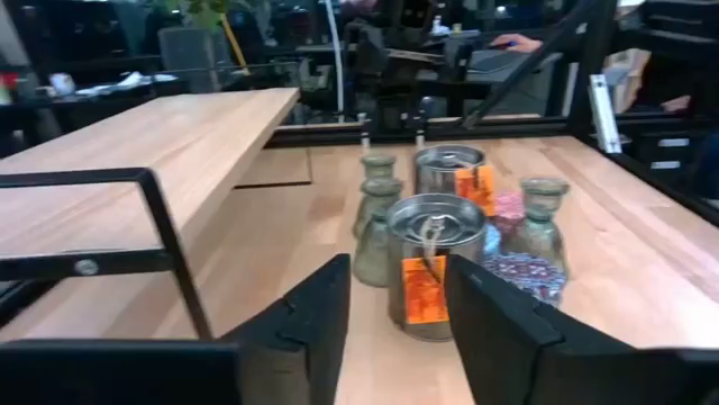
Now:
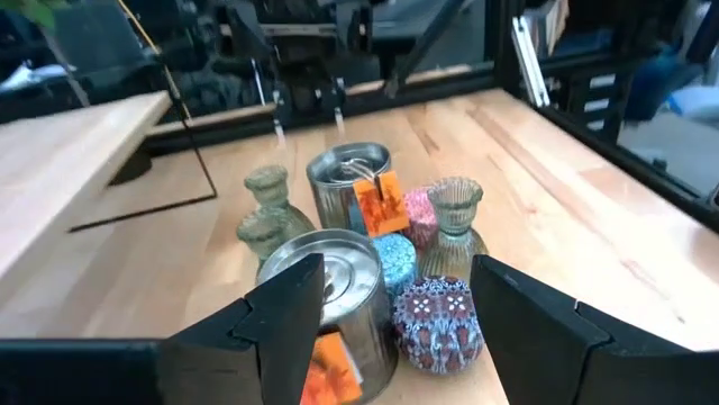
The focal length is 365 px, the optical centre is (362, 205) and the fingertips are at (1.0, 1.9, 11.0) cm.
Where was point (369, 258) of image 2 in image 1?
[474, 217]
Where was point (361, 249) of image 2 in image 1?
[468, 210]
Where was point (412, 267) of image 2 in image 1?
[497, 245]
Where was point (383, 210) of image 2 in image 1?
[476, 198]
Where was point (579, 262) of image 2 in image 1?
[644, 272]
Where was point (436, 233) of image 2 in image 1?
[518, 224]
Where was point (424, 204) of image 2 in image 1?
[505, 203]
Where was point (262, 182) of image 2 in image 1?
[375, 162]
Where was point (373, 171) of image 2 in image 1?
[472, 164]
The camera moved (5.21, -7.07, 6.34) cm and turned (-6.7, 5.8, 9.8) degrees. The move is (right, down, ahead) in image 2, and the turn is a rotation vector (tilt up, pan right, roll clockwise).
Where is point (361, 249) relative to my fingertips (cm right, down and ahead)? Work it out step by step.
Same point in image 1: (468, 210)
Lens distortion: small
Without the rotation = (468, 210) rotated by (6.7, -5.8, -9.8) degrees = (425, 153)
Parallax in y = 153 - 249 = -96 px
Pixels from centre = 153 - 205 = -52 px
Depth = (focal length * move down - pixels from centre * move ahead) / parallax = (365 * (-7.07) - (-52) * 6.34) / (-96) = (-2580.55 - (-329.68)) / (-96) = -2250.87 / (-96) = 23.4 cm
Right of the camera = (x - centre x) * depth / focal length = (361 - 362) * 23.4 / 365 = -0.1 cm
Down from the camera = (y - centre y) * depth / focal length = (249 - 205) * 23.4 / 365 = 2.8 cm
Offset = (right, down, depth) - fingertips = (-0.1, 2.8, 23.4) - (1.0, 1.9, 11.0) = (-1.1, 0.9, 12.4) cm
Would closing now pinch that exact spot? no
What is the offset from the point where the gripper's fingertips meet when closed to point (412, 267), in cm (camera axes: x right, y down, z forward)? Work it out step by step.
Same point in image 1: (497, 245)
Lens distortion: small
Without the rotation = (497, 245) rotated by (6.7, -5.8, -9.8) degrees = (457, 182)
Parallax in y = 182 - 267 = -85 px
Pixels from centre = 182 - 205 = -23 px
Depth = (focal length * move down - pixels from centre * move ahead) / parallax = (365 * (-7.07) - (-23) * 6.34) / (-85) = (-2580.55 - (-145.82)) / (-85) = -2434.73 / (-85) = 28.6 cm
Right of the camera = (x - centre x) * depth / focal length = (412 - 362) * 28.6 / 365 = 3.9 cm
Down from the camera = (y - centre y) * depth / focal length = (267 - 205) * 28.6 / 365 = 4.9 cm
Offset = (right, down, depth) - fingertips = (3.9, 4.9, 28.6) - (1.0, 1.9, 11.0) = (2.9, 3.0, 17.6) cm
Would closing now pinch that exact spot? no
